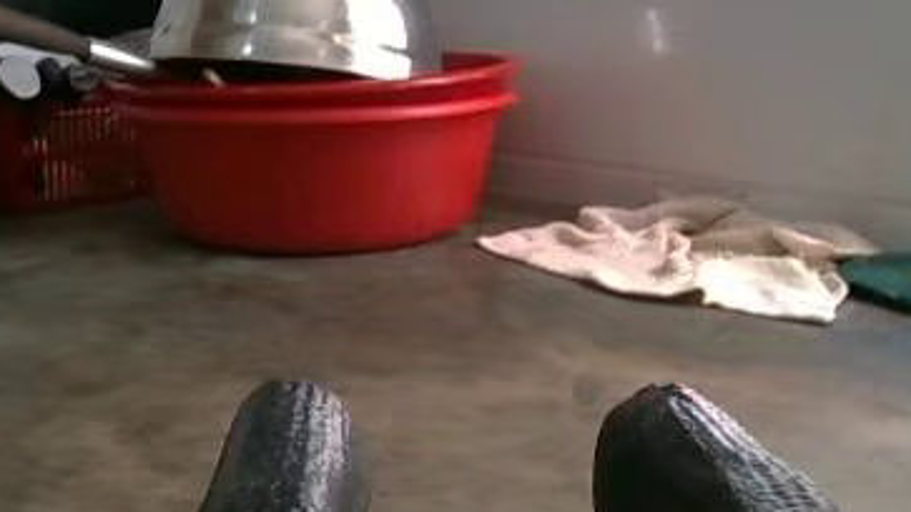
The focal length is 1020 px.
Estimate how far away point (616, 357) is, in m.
0.47
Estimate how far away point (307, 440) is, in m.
0.09
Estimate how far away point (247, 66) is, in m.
0.62
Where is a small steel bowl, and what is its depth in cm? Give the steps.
Pixel: (299, 13)
Edges: (164, 2), (432, 26)
Size in the image = √((432 − 164)² + (26 − 2)²) = 269 px
Actual size ≈ 17.2 cm
Depth = focal length × actual size ÷ size in the image = 1020 × 17.2 ÷ 269 = 65.2 cm
